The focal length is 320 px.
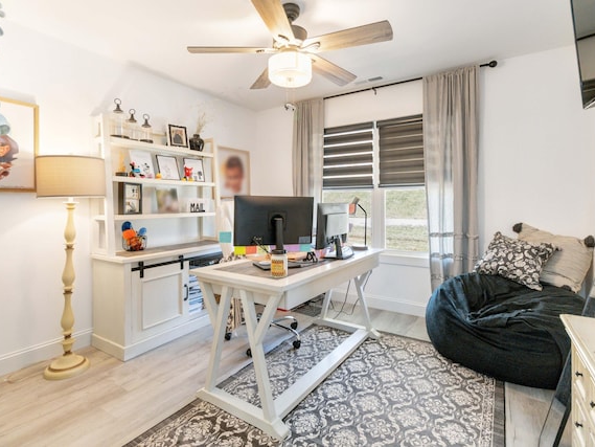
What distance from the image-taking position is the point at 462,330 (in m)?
2.34

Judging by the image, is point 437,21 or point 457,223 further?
point 457,223

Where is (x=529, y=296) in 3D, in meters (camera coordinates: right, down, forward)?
(1.84, 0.58, 2.58)

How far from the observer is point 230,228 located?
3006 millimetres

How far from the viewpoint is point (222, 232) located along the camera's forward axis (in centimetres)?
267

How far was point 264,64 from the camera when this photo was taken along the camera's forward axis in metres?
3.02

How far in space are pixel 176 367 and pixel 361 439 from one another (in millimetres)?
1457

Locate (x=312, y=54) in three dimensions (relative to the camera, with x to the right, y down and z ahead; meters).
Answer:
(0.10, -1.14, 2.15)

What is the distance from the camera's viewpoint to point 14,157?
227 centimetres

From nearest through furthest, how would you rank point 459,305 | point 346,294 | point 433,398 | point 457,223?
point 433,398
point 459,305
point 457,223
point 346,294

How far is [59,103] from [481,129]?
12.5 ft

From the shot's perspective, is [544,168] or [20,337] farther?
[544,168]

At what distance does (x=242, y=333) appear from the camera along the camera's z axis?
304 centimetres

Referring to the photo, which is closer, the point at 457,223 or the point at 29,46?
the point at 29,46

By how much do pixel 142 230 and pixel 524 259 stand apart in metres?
3.42

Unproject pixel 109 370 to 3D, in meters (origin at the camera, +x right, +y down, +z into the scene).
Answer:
(-1.43, 1.11, 2.36)

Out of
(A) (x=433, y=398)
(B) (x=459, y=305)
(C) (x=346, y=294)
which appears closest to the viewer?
(A) (x=433, y=398)

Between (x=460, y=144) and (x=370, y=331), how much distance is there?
199 cm

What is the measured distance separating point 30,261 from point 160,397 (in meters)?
1.48

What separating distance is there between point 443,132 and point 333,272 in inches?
80.1

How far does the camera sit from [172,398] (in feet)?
6.67

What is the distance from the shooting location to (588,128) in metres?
2.79

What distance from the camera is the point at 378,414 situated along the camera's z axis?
1900 millimetres
